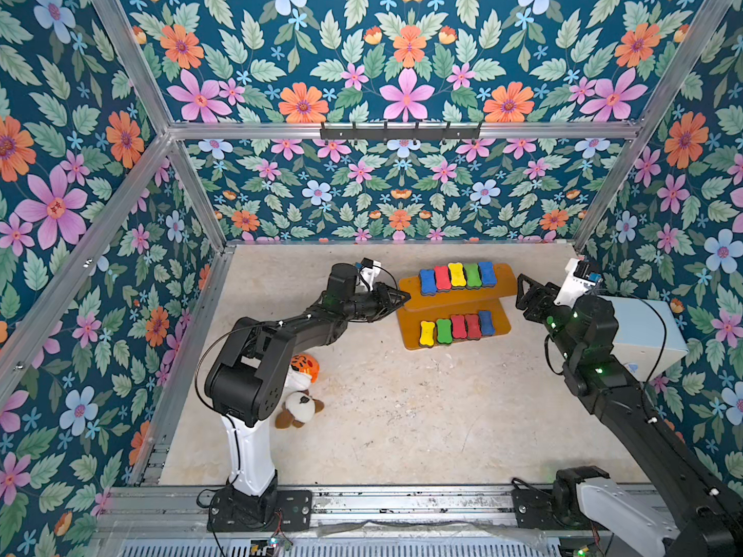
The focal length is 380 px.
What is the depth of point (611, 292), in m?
1.105
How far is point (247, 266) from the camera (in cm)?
117.6
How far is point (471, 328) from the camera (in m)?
0.997
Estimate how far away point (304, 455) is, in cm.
83.5
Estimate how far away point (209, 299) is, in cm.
112.6
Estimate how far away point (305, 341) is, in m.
0.640
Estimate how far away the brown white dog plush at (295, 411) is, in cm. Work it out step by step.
Opposite edges: (279, 427), (311, 395)
Actual size ≈ 9.9 cm
Size in the image = √((311 − 279)² + (427 − 395)²) = 45 px
Distance = focal length × actual size / size in the image = 380 × 9.9 / 45 = 83.6 cm
